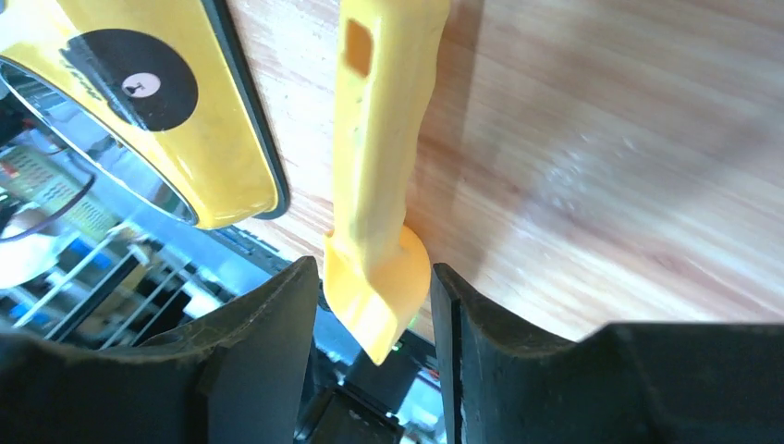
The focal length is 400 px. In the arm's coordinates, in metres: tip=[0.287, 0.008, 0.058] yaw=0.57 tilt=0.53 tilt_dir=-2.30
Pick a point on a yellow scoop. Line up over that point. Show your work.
Yellow scoop: at (376, 263)
Going straight down, the gripper lands at: (383, 249)
Gap right in the image ≈ -0.003 m
Gap up in the image ≈ -0.010 m
Image right, in the arm's axes = (cos(yaw), sin(yaw)) = (cos(0.57), sin(0.57)) = (0.842, 0.540)
Image up, in the arm's axes = (-sin(yaw), cos(yaw)) = (-0.540, 0.842)
Move = gap right × image right + gap up × image up = -0.003 × (0.842, 0.540) + (-0.010) × (-0.540, 0.842) = (0.003, -0.010) m
Goal = tip + move = (0.287, 0.008) + (0.003, -0.010) = (0.290, -0.002) m
Length of the move = √(0.003² + (-0.010)²) = 0.010 m
Lined up before moving (within 0.02 m)? 0.010 < 0.02, so yes
